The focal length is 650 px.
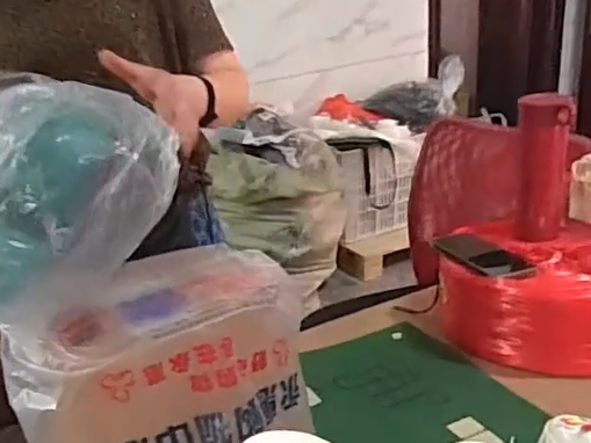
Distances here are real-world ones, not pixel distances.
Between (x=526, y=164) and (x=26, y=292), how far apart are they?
0.74 m

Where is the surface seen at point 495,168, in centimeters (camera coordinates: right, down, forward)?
(46.3, -12.2, 159.1)

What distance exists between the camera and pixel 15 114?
680 mm

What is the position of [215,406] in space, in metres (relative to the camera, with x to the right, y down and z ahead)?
(-0.082, 0.190, 0.659)

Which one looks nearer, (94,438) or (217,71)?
(94,438)

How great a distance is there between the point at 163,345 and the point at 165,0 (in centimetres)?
55.8

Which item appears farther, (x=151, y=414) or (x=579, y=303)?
(x=579, y=303)

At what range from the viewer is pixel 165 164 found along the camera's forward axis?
61.0 cm

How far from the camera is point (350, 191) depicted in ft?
8.85

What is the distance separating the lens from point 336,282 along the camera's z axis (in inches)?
105.32

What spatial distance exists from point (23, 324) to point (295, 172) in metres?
1.69

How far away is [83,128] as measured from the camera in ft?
2.05

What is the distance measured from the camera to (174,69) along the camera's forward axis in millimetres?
975

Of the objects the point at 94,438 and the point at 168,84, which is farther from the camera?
the point at 168,84

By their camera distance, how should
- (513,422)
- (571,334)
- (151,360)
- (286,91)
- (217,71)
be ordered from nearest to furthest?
(151,360)
(513,422)
(571,334)
(217,71)
(286,91)

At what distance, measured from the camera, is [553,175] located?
999 mm

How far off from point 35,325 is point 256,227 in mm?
1755

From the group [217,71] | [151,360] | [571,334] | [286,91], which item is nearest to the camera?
[151,360]

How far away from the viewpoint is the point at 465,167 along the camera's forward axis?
164.0 cm

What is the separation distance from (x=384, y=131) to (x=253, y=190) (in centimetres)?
72.5

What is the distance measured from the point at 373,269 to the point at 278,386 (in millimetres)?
1921

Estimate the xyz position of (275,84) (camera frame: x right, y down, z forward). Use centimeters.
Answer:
(-9.1, -60.0, 288.2)

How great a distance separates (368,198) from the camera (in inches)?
106.27
